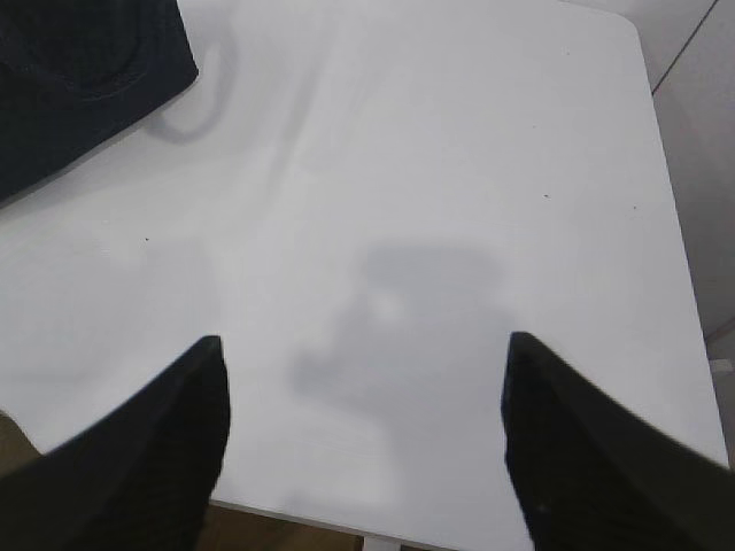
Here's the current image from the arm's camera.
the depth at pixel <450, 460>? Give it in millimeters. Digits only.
338

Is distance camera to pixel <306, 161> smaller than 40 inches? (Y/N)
Y

